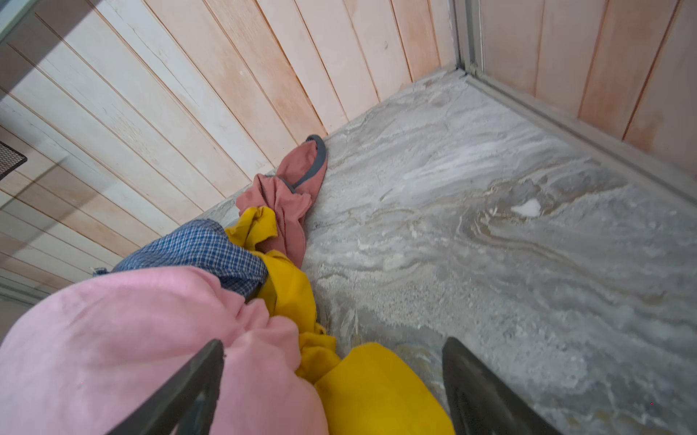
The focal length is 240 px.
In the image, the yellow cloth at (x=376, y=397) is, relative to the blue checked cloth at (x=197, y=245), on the right.
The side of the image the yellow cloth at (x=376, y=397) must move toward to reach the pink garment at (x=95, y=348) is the left.
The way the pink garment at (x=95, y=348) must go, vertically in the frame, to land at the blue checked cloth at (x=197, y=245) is up.
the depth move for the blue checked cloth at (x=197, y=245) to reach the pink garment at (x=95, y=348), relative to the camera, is closer
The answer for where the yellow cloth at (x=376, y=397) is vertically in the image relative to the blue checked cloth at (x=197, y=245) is down.
